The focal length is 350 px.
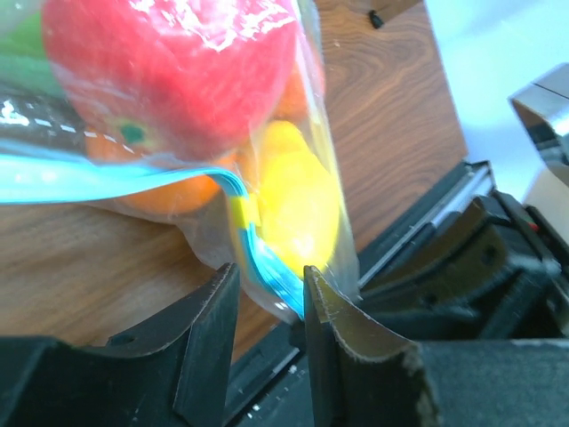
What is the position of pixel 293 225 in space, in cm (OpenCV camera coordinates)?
(0.2, 0.4, 16.7)

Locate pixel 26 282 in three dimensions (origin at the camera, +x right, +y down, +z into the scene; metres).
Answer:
(-0.130, 0.032, 0.168)

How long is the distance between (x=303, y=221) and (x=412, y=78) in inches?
15.87

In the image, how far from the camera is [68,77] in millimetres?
103

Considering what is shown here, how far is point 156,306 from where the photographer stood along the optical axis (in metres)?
0.210

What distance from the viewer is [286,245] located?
6.48 inches

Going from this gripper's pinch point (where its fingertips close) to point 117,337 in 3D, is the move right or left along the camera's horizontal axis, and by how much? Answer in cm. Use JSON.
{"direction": "left", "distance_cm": 2.9}

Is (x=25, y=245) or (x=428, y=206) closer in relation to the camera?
(x=25, y=245)

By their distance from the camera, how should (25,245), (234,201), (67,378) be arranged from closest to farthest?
1. (67,378)
2. (234,201)
3. (25,245)

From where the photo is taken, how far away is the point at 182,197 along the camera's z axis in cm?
16.3

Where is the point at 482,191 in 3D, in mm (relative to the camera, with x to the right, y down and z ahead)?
(337, -43, 604)

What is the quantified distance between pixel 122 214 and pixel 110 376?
176mm

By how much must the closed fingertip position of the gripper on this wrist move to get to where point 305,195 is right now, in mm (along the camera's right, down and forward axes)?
(16, -35, 27)

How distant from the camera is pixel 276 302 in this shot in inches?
6.69

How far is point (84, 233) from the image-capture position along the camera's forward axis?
0.188 meters

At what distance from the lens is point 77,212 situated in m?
0.187

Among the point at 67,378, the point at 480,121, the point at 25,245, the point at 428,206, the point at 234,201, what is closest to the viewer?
the point at 67,378

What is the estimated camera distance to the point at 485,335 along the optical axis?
0.466ft

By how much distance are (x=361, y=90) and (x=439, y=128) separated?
7.85 inches

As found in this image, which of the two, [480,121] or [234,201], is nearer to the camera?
[234,201]

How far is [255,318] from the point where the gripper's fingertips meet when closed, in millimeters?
123

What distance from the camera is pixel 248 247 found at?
153mm

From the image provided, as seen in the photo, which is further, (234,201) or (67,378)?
(234,201)

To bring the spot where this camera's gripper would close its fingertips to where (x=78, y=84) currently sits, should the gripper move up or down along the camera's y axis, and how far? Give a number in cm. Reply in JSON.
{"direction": "up", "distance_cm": 6.5}

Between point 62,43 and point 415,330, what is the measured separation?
0.563 ft

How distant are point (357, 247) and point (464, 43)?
0.447 metres

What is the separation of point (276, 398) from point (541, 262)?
0.683 feet
